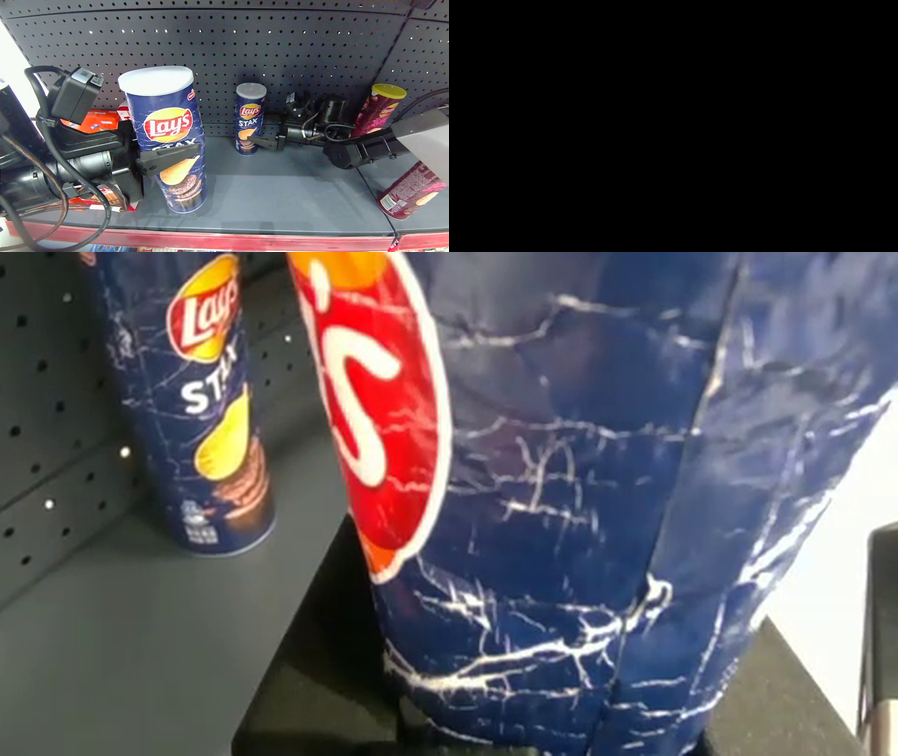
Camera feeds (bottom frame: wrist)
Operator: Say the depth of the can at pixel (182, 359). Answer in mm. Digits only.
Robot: 272
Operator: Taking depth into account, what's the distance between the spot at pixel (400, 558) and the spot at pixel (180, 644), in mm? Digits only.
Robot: 313
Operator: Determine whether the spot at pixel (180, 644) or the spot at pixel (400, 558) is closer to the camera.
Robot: spot at pixel (400, 558)
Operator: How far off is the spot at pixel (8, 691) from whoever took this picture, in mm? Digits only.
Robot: 300
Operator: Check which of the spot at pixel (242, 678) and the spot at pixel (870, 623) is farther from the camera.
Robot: spot at pixel (870, 623)
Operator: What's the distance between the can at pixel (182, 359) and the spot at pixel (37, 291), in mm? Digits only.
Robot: 81
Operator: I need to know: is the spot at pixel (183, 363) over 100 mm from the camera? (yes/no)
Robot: Yes
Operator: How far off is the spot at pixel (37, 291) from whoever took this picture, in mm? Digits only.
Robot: 284
